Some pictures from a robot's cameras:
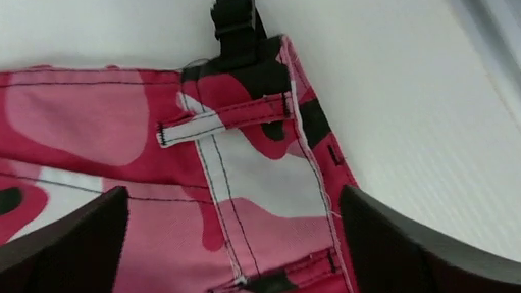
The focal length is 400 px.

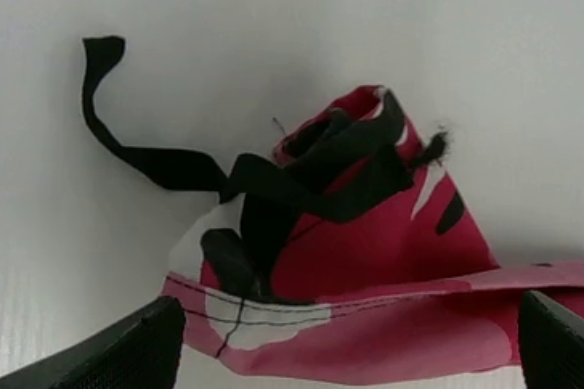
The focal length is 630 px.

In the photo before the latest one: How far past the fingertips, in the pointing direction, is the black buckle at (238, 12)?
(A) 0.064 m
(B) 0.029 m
(A)
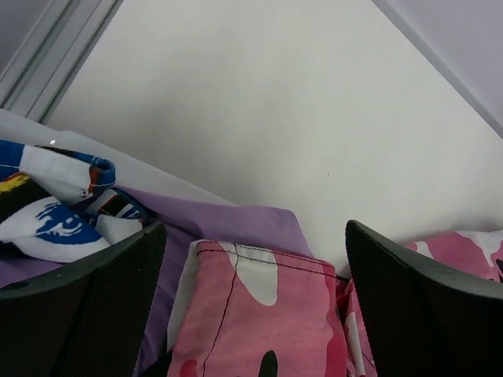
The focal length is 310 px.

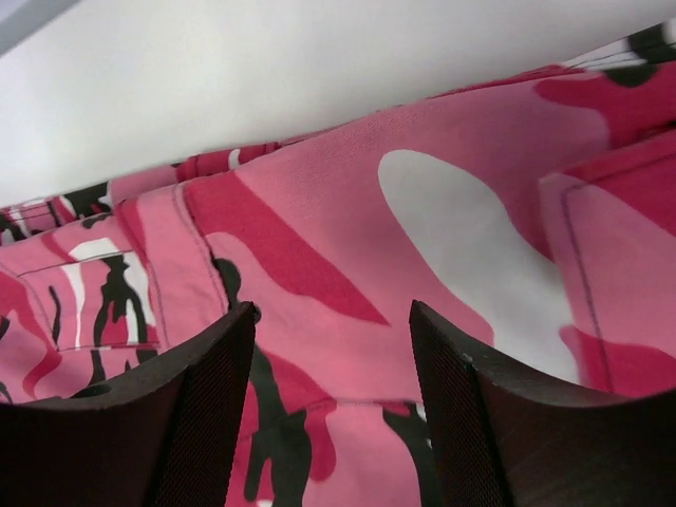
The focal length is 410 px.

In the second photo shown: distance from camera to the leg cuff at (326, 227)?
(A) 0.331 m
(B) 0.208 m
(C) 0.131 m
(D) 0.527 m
(B)
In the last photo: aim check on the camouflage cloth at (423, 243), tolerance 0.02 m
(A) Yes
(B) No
(B)
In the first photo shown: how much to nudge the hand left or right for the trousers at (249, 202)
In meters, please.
0.007 m right
